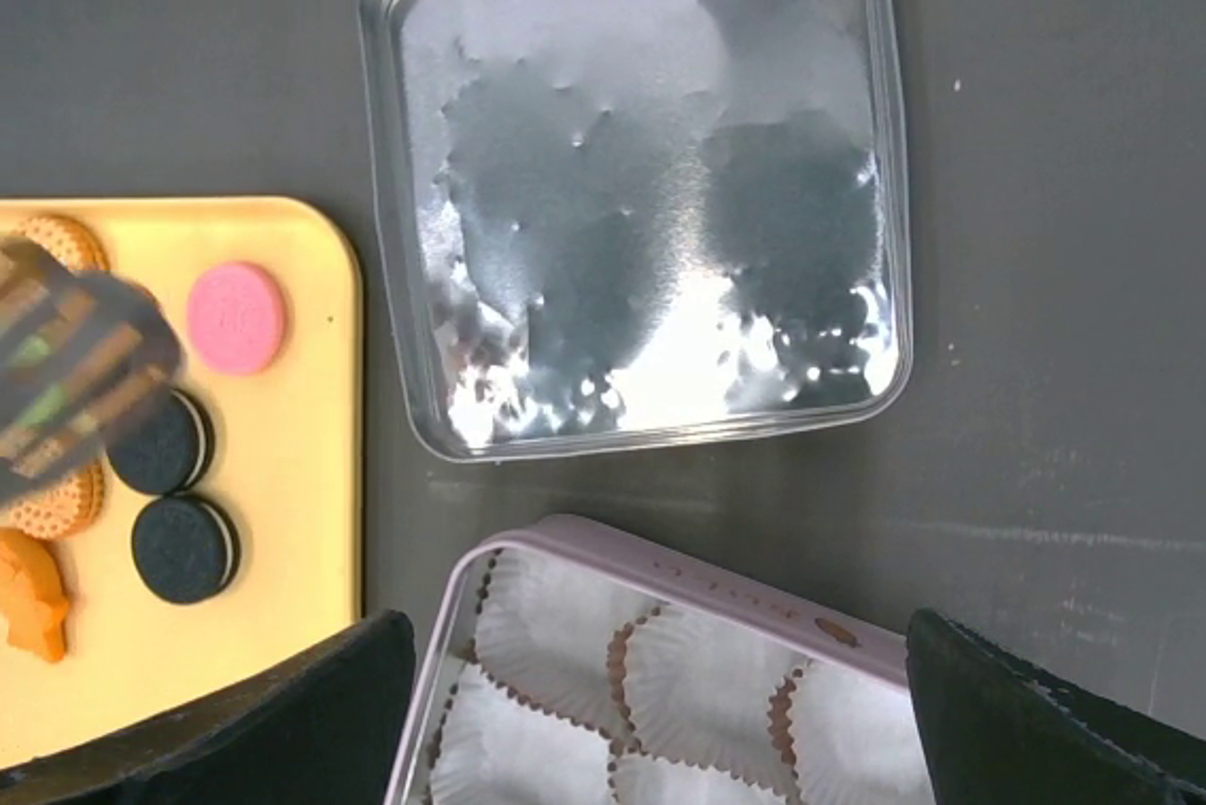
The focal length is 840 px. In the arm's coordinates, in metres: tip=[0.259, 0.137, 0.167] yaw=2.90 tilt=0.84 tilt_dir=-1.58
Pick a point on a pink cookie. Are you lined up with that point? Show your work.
Pink cookie: at (238, 315)
Spot straight below the gripper: (769, 546)
Error right in the image ~ -0.212 m
Error up in the image ~ 0.087 m
Image right, in the arm's axes = (cos(yaw), sin(yaw)) = (cos(2.90), sin(2.90)) = (-0.971, 0.239)
Image up, in the arm's axes = (-sin(yaw), cos(yaw)) = (-0.239, -0.971)
Move = error right * image right + error up * image up = -0.212 * (-0.971, 0.239) + 0.087 * (-0.239, -0.971) = (0.185, -0.135) m
Goal = tip + move = (0.259, 0.137) + (0.185, -0.135) = (0.444, 0.002) m
Distance to move = sqrt(0.185**2 + (-0.135)**2) = 0.229 m
Lined up (within 0.02 m)? 0.229 >= 0.02, so no
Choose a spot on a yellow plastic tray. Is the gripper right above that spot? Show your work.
Yellow plastic tray: at (143, 657)
Spot straight below the gripper: (769, 546)
Error right in the image ~ -0.278 m
Error up in the image ~ -0.058 m
Image right, in the arm's axes = (cos(yaw), sin(yaw)) = (cos(2.90), sin(2.90)) = (-0.971, 0.239)
Image up, in the arm's axes = (-sin(yaw), cos(yaw)) = (-0.239, -0.971)
Move = error right * image right + error up * image up = -0.278 * (-0.971, 0.239) + (-0.058) * (-0.239, -0.971) = (0.284, -0.010) m
Goal = tip + move = (0.259, 0.137) + (0.284, -0.010) = (0.543, 0.127) m
Distance to move = sqrt(0.284**2 + (-0.010)**2) = 0.284 m
Lined up (within 0.02 m)? 0.284 >= 0.02, so no
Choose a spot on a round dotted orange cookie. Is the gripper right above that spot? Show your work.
Round dotted orange cookie: at (64, 508)
Spot straight below the gripper: (769, 546)
Error right in the image ~ -0.302 m
Error up in the image ~ 0.008 m
Image right, in the arm's axes = (cos(yaw), sin(yaw)) = (cos(2.90), sin(2.90)) = (-0.971, 0.239)
Image up, in the arm's axes = (-sin(yaw), cos(yaw)) = (-0.239, -0.971)
Move = error right * image right + error up * image up = -0.302 * (-0.971, 0.239) + 0.008 * (-0.239, -0.971) = (0.291, -0.080) m
Goal = tip + move = (0.259, 0.137) + (0.291, -0.080) = (0.550, 0.057) m
Distance to move = sqrt(0.291**2 + (-0.080)**2) = 0.302 m
Lined up (within 0.02 m)? 0.302 >= 0.02, so no
